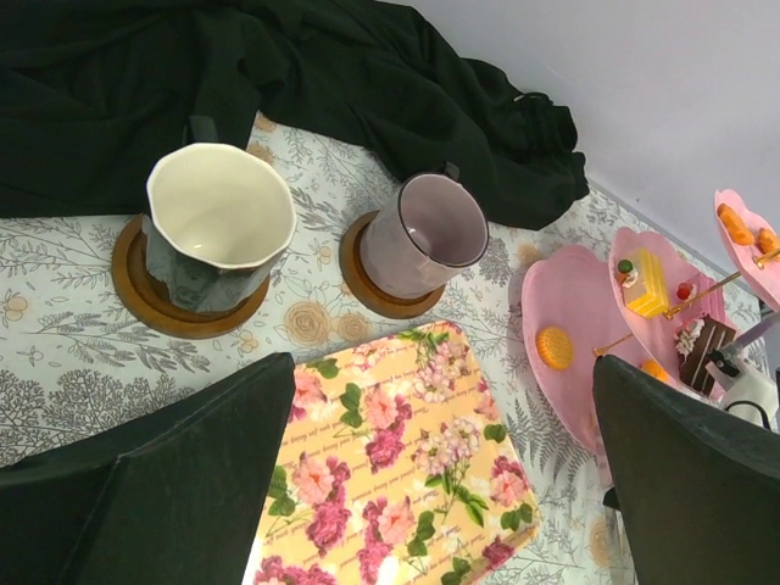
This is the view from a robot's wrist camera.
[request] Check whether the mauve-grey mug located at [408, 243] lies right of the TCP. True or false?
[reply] false
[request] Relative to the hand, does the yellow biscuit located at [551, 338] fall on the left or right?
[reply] right
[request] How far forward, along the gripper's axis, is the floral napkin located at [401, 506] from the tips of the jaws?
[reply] approx. 6.0 cm
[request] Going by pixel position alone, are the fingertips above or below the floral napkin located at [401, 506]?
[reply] above
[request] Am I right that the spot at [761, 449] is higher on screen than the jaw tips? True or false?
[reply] false
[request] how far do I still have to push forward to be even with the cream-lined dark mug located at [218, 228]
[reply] approx. 20.3 cm
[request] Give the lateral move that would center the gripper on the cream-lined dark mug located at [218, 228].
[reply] left: 16.9 cm
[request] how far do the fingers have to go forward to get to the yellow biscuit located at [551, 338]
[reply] approx. 25.7 cm
